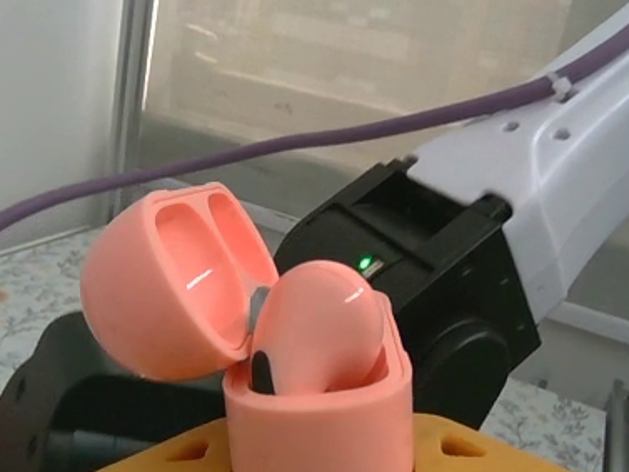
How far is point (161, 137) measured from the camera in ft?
3.349

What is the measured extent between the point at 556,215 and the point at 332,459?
166 mm

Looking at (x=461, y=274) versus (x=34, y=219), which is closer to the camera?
(x=461, y=274)

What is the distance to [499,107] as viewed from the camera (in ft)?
0.790

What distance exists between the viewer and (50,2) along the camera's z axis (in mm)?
816

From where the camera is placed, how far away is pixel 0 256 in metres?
0.813

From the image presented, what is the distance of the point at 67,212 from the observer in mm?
971

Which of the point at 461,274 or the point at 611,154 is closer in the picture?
the point at 461,274

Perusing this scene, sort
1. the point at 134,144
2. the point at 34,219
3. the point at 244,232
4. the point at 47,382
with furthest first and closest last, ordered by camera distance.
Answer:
the point at 134,144
the point at 34,219
the point at 47,382
the point at 244,232

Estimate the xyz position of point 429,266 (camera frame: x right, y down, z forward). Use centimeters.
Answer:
(3.4, 0.9, 19.4)

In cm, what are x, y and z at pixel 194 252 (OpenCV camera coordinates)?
(-1.5, 0.2, 8.3)

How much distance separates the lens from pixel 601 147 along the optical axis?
0.716 ft

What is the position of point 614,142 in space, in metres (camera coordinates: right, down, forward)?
(0.102, -0.032, 0.221)

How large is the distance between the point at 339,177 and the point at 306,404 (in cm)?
85.5

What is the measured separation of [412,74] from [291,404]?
814mm

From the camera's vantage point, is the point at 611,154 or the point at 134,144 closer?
the point at 611,154

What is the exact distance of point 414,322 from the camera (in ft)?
0.622

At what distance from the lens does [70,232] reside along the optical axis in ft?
3.083

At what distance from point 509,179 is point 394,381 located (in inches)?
6.10

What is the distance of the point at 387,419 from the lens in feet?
0.224

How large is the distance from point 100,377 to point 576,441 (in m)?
0.602

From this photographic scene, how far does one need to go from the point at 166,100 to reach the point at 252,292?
0.965m

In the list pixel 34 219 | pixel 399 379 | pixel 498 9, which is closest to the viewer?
pixel 399 379
